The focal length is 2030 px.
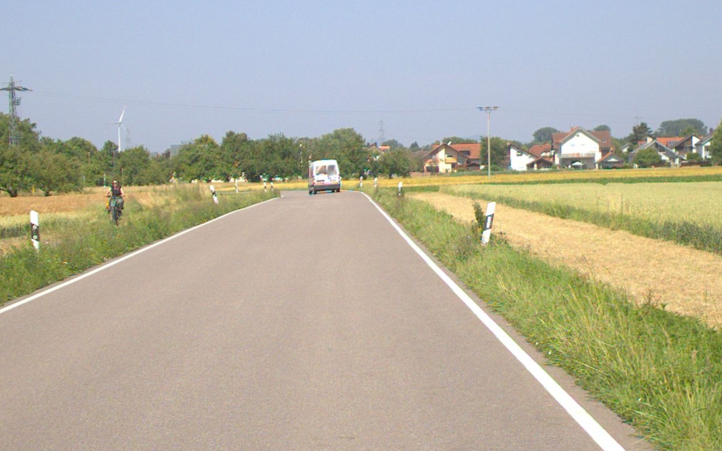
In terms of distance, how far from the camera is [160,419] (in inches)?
497

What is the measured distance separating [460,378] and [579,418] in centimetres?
235

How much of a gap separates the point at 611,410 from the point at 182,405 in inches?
110

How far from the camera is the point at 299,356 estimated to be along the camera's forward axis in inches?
653

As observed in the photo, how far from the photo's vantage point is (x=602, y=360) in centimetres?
1441

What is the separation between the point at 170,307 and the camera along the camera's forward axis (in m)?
23.2

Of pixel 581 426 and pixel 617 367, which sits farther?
pixel 617 367

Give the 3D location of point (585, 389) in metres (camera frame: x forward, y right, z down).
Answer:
(14.31, 1.58, 1.14)

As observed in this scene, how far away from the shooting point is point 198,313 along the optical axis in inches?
862

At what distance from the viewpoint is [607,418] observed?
12.6m

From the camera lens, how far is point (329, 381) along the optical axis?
14710 mm

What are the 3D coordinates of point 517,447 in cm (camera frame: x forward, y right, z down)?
(1125, 87, 122)

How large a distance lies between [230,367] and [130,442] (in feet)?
13.8

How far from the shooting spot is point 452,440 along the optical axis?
455 inches

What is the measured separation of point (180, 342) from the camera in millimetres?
18362

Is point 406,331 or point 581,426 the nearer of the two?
point 581,426

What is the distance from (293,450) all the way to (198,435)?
85 cm

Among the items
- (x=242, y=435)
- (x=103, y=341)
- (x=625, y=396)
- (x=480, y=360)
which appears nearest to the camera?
(x=242, y=435)

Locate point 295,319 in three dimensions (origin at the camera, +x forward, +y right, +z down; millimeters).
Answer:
(20604, -662, 944)

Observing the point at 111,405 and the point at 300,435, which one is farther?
the point at 111,405

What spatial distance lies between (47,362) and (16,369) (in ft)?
2.02

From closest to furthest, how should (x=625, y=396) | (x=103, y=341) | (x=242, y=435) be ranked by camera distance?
(x=242, y=435)
(x=625, y=396)
(x=103, y=341)

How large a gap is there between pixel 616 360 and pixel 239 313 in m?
8.12
